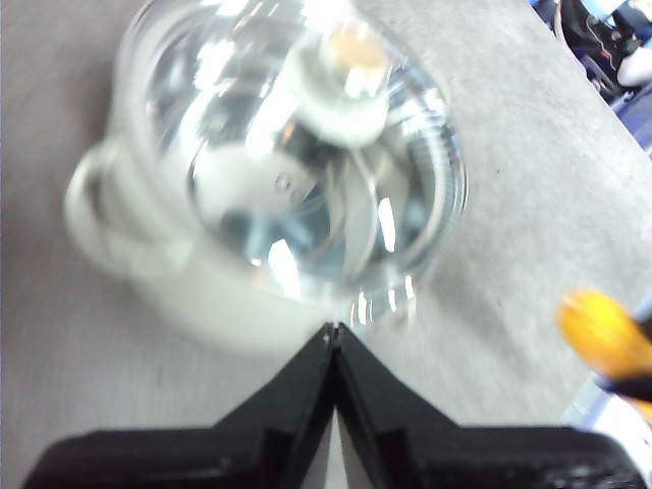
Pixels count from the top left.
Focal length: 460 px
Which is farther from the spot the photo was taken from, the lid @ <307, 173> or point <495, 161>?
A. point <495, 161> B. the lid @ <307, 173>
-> A
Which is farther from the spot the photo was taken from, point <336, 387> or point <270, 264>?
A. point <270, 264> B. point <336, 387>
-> A
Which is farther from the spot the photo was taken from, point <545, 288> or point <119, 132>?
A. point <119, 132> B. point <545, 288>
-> B
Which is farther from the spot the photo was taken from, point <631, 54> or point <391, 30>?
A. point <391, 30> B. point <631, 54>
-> B
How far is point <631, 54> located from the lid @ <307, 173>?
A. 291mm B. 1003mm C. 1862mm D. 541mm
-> B
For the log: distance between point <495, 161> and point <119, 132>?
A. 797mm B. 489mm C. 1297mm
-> B
